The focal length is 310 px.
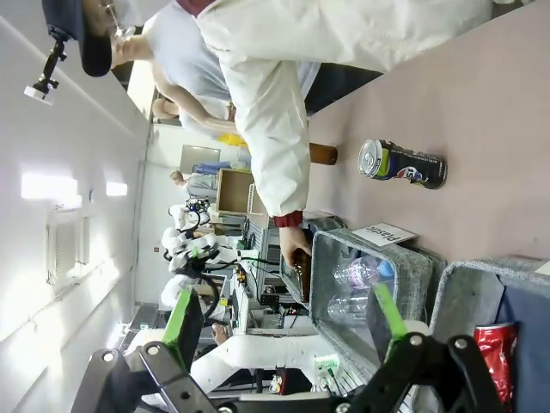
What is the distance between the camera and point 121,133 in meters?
3.895

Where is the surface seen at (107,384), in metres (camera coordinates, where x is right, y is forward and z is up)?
(-0.052, 0.077, -0.053)

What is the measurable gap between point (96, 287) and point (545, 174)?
4084mm

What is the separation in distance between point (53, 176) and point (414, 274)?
295.5cm

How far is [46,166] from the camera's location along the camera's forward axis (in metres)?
2.191

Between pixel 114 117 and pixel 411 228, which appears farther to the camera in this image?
pixel 114 117

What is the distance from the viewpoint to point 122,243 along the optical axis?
4.303 m

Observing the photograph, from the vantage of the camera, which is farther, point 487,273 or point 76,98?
point 76,98

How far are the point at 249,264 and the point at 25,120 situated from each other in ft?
7.052

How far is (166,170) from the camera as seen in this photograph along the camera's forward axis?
5.225 meters

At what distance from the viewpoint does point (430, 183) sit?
0.440 metres

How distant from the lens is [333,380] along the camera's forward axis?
3.012 feet

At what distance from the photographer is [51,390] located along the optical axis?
2014mm

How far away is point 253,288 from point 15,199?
2057 millimetres

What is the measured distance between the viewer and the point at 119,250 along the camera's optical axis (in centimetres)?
415.1

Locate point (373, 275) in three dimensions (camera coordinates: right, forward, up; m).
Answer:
(0.178, 0.544, -0.115)

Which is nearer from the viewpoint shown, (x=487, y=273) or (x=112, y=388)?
(x=112, y=388)

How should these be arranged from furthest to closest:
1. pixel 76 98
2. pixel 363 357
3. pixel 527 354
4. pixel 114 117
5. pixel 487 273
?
pixel 114 117 → pixel 76 98 → pixel 363 357 → pixel 487 273 → pixel 527 354

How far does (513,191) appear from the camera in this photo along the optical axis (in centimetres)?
30.5

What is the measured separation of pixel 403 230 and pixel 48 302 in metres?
2.971

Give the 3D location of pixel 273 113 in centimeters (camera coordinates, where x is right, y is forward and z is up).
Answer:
(-0.4, 63.2, 20.8)

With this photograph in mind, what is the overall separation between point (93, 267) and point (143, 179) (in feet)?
7.299

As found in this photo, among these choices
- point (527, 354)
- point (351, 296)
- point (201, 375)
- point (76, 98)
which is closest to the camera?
point (527, 354)
